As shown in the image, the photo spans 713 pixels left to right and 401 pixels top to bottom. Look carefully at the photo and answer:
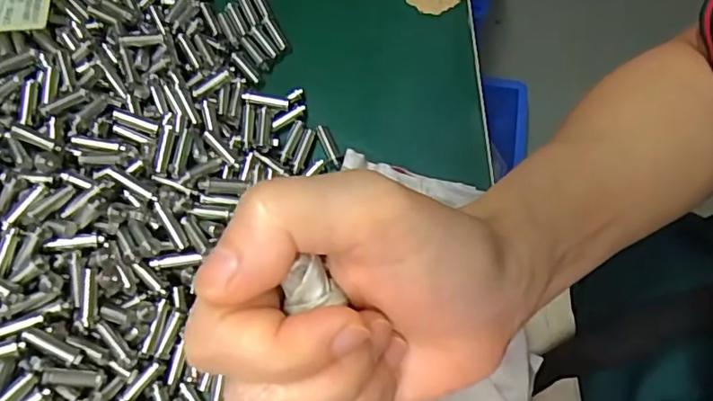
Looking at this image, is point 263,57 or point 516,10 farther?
point 516,10

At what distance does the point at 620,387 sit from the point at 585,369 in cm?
3.2

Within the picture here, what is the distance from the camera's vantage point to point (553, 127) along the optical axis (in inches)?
61.26

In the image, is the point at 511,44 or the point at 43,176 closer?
the point at 43,176

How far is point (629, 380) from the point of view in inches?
13.12

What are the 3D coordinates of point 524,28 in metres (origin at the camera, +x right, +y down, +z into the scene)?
(0.409, -0.418, 1.382)

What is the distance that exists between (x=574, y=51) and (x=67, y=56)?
145.5cm

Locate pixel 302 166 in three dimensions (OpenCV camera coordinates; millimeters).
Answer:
(-23, -14, 244)

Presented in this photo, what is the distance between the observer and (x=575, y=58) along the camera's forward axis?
1.514 metres

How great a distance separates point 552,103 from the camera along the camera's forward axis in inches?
60.41

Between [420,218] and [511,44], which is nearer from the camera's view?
[420,218]

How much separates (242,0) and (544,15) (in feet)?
4.076

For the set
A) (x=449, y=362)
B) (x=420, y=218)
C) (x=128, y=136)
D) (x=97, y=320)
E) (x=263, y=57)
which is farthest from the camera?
(x=263, y=57)

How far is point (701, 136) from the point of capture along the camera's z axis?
0.831ft

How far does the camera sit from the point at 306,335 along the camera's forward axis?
0.434ft

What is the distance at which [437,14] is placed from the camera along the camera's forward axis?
276 mm

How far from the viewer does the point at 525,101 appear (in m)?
1.027

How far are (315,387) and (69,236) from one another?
124mm

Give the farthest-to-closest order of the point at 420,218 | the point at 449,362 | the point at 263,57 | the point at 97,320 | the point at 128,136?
the point at 263,57, the point at 128,136, the point at 97,320, the point at 449,362, the point at 420,218

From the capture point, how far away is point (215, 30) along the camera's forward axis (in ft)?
0.903

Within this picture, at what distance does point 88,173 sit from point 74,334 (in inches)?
2.51

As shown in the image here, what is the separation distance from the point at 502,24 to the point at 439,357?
1233mm

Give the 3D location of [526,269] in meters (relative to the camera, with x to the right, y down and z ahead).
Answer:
(0.050, 0.020, 0.166)
